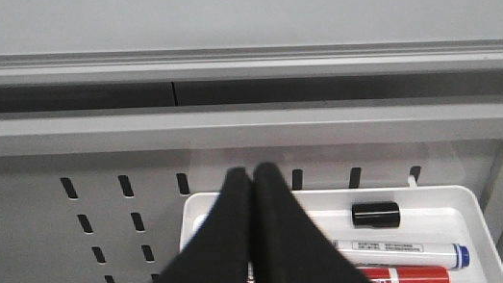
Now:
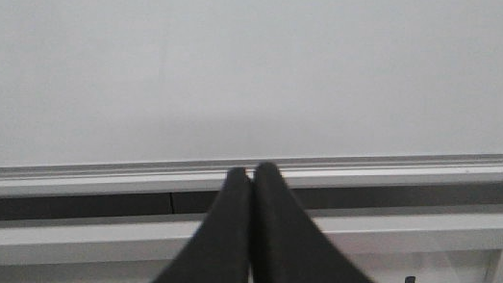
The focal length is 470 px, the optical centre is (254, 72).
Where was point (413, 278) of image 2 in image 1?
[418, 168]
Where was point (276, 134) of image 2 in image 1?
[285, 19]
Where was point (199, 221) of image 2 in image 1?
[205, 112]
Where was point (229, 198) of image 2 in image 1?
on the gripper
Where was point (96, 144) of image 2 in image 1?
[94, 30]
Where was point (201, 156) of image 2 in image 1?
[206, 43]
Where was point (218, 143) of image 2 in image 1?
[224, 30]
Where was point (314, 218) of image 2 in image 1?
[323, 109]
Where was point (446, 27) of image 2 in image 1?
out of view
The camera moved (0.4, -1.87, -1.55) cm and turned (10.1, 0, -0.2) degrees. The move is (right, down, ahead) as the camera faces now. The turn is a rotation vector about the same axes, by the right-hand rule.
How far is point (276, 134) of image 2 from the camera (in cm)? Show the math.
In image 1: (285, 19)
Lens distortion: small
Corrected for the turn = (285, 19) rotated by (-10.1, 0, 0.2) degrees = (285, 102)
Parallax in y = 102 - 134 = -32 px
Pixels from centre = 102 - 72 = 30 px
Depth = (focal length * move down - pixels from centre * move ahead) / parallax = (470 * (-1.87) - 30 * (-1.55)) / (-32) = (-878.9 - (-46.5)) / (-32) = -832.4 / (-32) = 26.0 cm
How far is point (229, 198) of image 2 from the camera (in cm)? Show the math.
In image 1: it moves with the camera, so can't triangulate
Depth ≈ 9.4 cm
